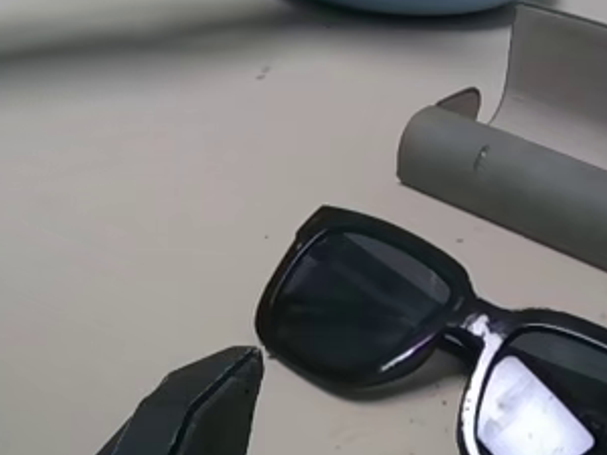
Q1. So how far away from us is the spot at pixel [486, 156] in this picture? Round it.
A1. The camera is 28 cm from the spot at pixel [486, 156].

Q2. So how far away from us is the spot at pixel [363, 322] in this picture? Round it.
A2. The camera is 22 cm from the spot at pixel [363, 322].

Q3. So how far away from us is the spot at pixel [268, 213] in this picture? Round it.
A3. The camera is 28 cm from the spot at pixel [268, 213].

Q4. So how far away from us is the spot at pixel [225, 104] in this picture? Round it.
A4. The camera is 36 cm from the spot at pixel [225, 104].

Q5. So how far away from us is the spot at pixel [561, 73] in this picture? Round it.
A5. The camera is 33 cm from the spot at pixel [561, 73].

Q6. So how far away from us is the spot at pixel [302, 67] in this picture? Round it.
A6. The camera is 39 cm from the spot at pixel [302, 67].

